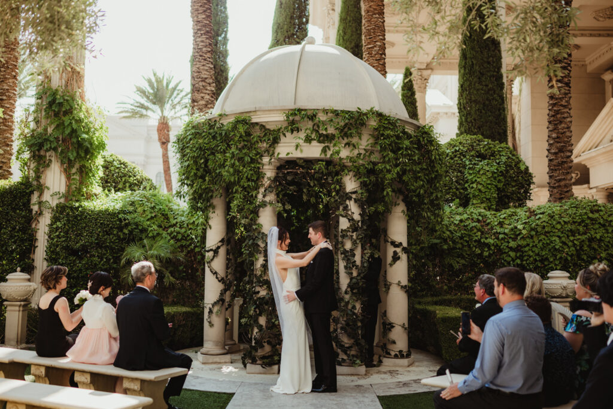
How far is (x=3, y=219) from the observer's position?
39.0 feet

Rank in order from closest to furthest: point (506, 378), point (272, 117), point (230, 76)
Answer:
point (506, 378)
point (272, 117)
point (230, 76)

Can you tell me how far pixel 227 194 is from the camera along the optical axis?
30.5 feet

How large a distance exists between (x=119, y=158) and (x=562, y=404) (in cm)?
1797

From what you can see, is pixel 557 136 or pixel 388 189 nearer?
pixel 388 189

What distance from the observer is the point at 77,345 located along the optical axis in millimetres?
6059

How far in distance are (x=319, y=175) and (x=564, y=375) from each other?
19.2 ft

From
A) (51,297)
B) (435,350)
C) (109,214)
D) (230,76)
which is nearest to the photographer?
(51,297)

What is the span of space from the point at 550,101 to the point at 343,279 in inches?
339

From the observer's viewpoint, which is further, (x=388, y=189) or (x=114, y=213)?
(x=114, y=213)

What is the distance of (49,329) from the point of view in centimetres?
636

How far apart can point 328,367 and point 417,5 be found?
6079 mm

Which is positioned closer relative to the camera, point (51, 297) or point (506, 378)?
point (506, 378)

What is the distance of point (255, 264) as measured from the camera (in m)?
8.27

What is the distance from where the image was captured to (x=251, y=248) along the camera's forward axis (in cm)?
827

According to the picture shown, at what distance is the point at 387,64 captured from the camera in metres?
32.4

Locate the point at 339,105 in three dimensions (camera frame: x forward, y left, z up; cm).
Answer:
(856, -56, 166)

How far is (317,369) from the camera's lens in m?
7.27

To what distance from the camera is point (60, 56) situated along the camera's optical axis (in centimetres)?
704

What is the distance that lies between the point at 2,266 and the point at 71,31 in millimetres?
7222

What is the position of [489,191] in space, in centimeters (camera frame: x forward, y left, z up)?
(1430, -513, 37)

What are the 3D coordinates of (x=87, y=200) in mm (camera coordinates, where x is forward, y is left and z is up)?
(12773, 5504, 105)

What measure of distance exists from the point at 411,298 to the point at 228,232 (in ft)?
14.6
